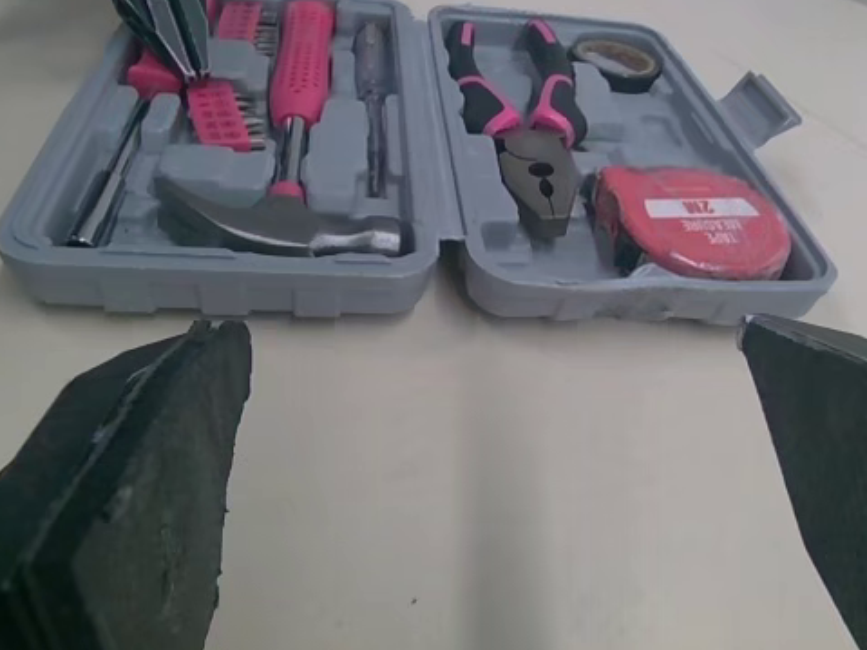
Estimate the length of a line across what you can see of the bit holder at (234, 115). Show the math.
True size ≈ 2.7 cm
Edges: (190, 115), (265, 115)
Size in the image = 265 - 190 = 75 px
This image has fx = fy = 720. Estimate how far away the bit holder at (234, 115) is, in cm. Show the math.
Distance = focal length × true size / size in the image = 720 × 2.7 / 75 = 25.9 cm
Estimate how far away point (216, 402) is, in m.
0.09
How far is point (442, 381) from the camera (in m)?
0.20
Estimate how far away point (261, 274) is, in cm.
19.7
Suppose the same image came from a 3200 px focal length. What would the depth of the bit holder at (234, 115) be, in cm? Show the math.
Distance = focal length × true size / size in the image = 3200 × 2.7 / 75 = 115.2 cm
